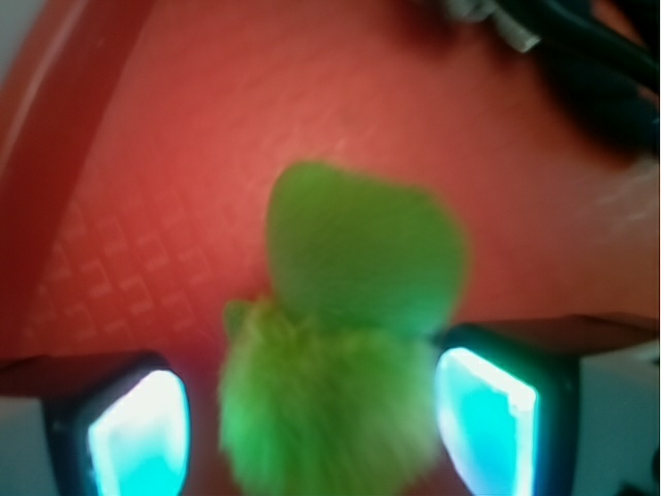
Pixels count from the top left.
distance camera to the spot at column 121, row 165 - 84mm
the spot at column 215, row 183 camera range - 84mm
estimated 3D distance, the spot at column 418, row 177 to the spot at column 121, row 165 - 75mm
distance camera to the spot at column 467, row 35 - 85mm
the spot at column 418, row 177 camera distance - 84mm
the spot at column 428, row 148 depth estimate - 85mm
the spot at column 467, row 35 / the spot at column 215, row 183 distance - 76mm
